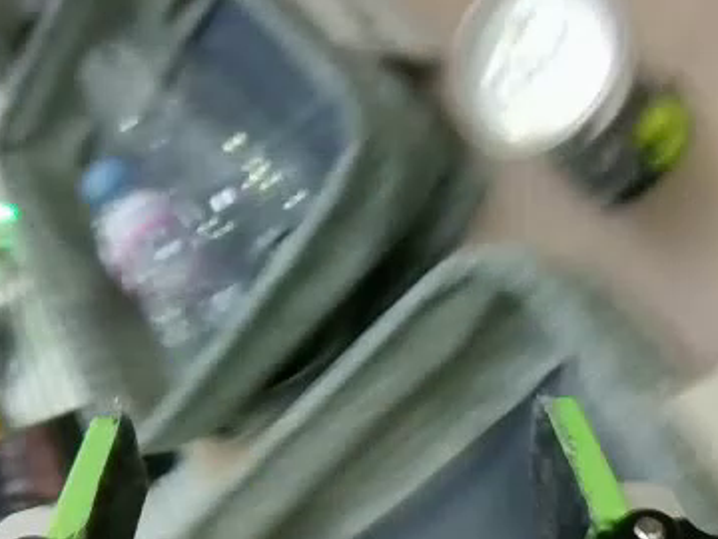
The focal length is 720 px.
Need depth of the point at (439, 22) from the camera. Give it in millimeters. about 384 millimeters
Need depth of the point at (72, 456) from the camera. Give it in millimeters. about 597 millimeters
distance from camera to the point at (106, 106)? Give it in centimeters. about 42 centimeters
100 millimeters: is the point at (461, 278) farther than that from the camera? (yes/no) yes
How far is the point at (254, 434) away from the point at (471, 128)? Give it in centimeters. about 21 centimeters
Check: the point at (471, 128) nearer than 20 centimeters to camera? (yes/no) no
